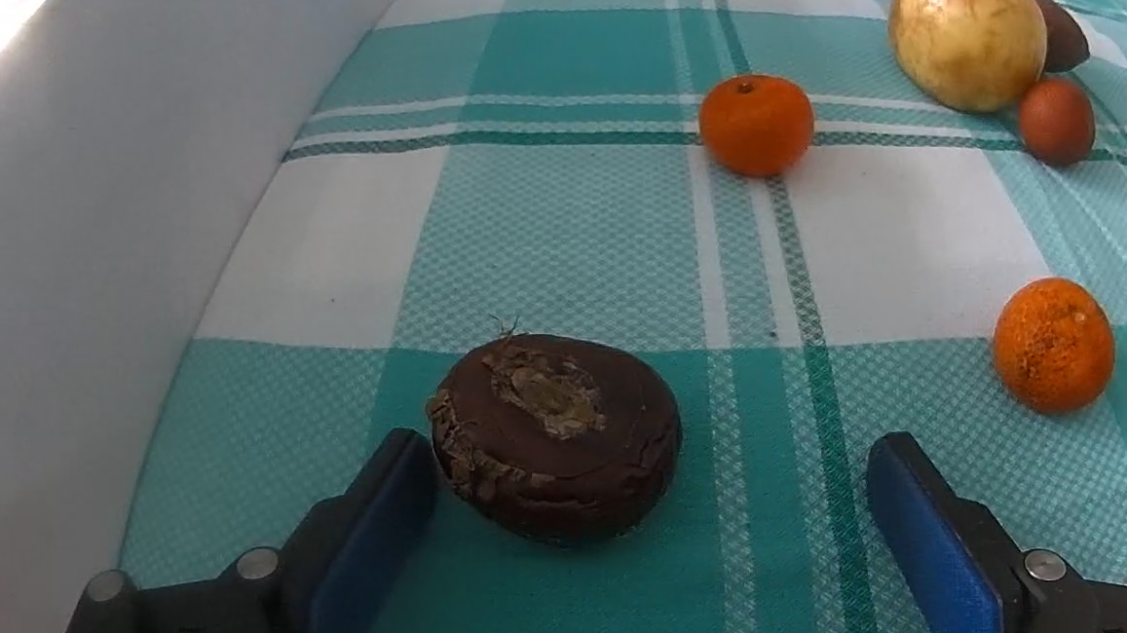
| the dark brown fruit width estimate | 4.6 cm |
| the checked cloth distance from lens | 15.7 cm |
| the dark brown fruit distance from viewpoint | 9.7 cm |
